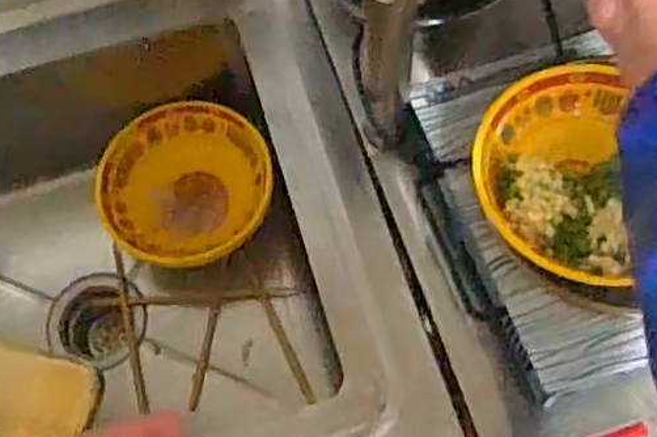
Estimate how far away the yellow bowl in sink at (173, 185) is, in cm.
92.2
